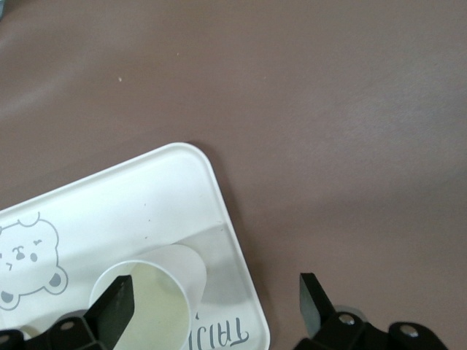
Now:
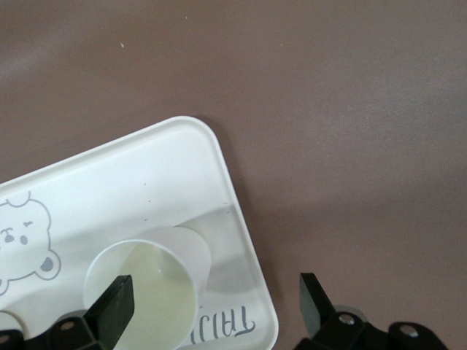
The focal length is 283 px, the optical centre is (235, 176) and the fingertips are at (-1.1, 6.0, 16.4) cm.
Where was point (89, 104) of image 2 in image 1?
[91, 133]
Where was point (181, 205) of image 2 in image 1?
[178, 224]
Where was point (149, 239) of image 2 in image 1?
[147, 260]
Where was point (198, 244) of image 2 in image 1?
[194, 261]
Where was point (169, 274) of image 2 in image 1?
[166, 289]
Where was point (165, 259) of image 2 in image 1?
[162, 277]
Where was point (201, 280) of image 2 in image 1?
[195, 295]
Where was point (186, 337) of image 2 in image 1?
[183, 346]
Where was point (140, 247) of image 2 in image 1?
[140, 266]
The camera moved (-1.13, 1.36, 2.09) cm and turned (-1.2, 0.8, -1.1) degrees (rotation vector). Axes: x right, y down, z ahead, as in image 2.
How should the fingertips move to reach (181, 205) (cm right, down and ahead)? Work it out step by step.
Same point in image 1: (178, 224)
Lens distortion: small
Corrected for the turn = (178, 224) rotated by (1.2, -0.8, 1.1) degrees = (173, 217)
Shift in y = 217 − 205 = 12 px
Pixels from centre = 217 − 176 = 41 px
Depth = (focal length × move down − pixels from centre × move ahead) / shift = (283 × 1.36 − 41 × 2.09) / 12 = (384.88 − 85.69) / 12 = 299.19 / 12 = 24.9 cm
Right of the camera = (x − centre x) × depth / focal length = (181 − 235) × 24.9 / 283 = -4.8 cm
Down from the camera = (y − centre y) × depth / focal length = (205 − 176) × 24.9 / 283 = 2.6 cm
From the fingertips = (right, down, depth) − fingertips = (-4.8, 2.6, 24.9) − (-1.1, 6.0, 16.4) = (-3.7, -3.4, 8.5) cm
Between the fingers? no
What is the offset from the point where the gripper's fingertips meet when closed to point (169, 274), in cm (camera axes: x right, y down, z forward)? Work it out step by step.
Same point in image 1: (166, 289)
Lens distortion: small
Corrected for the turn = (166, 289) rotated by (1.2, -0.8, 1.1) degrees = (160, 281)
Shift in x = 160 − 169 = -9 px, too small to triangulate
Depth ≈ 24.9 cm
Right of the camera = (x − centre x) × depth / focal length = (169 − 235) × 24.9 / 283 = -5.8 cm
Down from the camera = (y − centre y) × depth / focal length = (274 − 176) × 24.9 / 283 = 8.6 cm
From the fingertips = (right, down, depth) − fingertips = (-5.8, 8.6, 24.9) − (-1.1, 6.0, 16.4) = (-4.7, 2.6, 8.5) cm
Between the fingers? no
